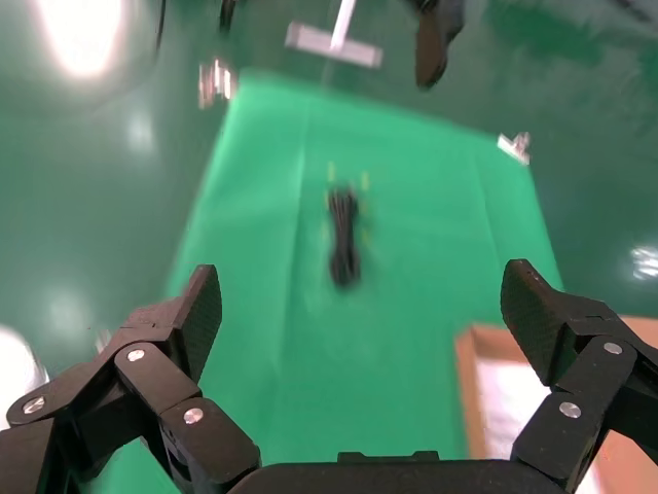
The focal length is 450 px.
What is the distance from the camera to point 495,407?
1.783 ft

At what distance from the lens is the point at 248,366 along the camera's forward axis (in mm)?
490

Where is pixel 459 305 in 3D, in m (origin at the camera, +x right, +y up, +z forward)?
(0.179, -0.080, 0.613)

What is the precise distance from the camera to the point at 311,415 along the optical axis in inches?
18.99

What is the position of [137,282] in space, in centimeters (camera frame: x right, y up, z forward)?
(-21.6, -4.0, 50.5)

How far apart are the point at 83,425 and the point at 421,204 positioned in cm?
64.3

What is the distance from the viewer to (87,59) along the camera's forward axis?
0.661m

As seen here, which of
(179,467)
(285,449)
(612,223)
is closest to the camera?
(179,467)

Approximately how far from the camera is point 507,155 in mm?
824

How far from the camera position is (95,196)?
21.49 inches

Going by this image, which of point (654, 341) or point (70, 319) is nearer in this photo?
point (70, 319)

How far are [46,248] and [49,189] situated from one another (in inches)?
3.20

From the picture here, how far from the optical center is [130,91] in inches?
25.62

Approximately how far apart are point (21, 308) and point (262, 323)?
0.812 ft

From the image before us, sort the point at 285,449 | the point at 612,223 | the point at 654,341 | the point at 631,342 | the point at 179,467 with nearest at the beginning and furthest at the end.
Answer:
the point at 179,467 → the point at 631,342 → the point at 285,449 → the point at 654,341 → the point at 612,223

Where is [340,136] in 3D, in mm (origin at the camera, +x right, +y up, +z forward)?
(19, 178, 723)

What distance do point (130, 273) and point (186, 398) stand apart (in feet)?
1.530

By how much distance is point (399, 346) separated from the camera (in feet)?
1.821

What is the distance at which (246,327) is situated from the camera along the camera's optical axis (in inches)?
20.20

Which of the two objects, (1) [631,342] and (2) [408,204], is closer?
(1) [631,342]

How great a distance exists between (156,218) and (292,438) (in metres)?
0.306

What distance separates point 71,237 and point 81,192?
6.4 cm

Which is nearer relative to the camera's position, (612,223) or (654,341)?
(654,341)
